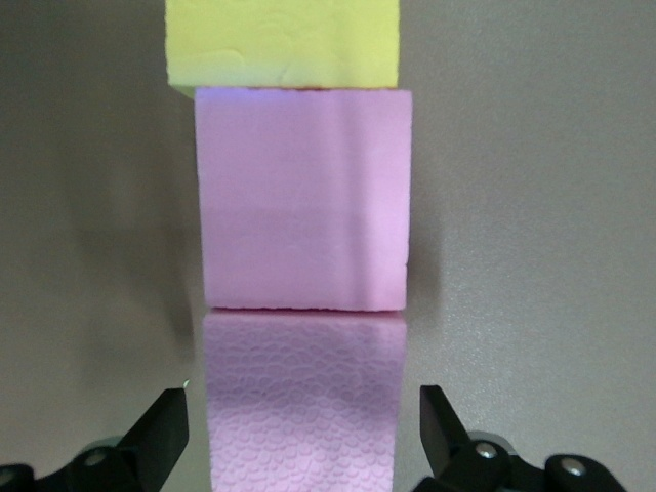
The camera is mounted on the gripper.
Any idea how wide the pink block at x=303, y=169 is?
about 5.8 centimetres
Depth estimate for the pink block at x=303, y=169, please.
about 10.9 centimetres
